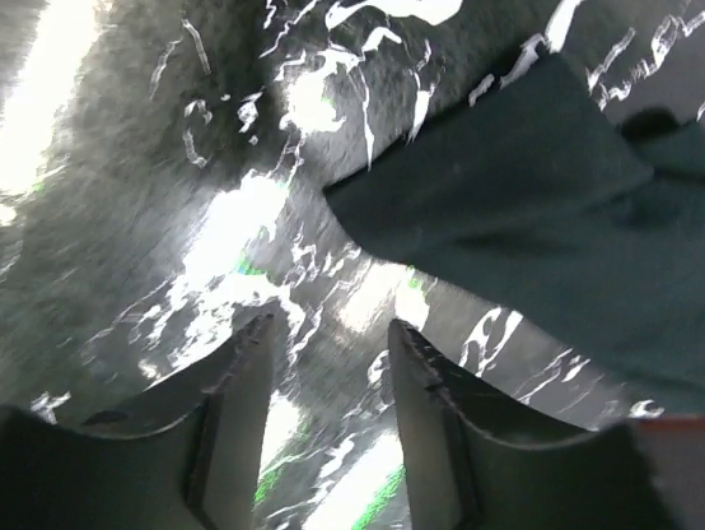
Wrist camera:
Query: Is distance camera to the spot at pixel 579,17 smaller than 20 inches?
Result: Yes
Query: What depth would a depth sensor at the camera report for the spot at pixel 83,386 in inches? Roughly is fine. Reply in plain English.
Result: That's 8 inches.
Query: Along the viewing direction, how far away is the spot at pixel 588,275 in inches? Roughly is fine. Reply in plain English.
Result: Roughly 9 inches.
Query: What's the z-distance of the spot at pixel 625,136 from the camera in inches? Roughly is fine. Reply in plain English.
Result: Roughly 9 inches.
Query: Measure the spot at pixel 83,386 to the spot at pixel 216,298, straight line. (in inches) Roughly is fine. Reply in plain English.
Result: Around 3 inches, point to point.
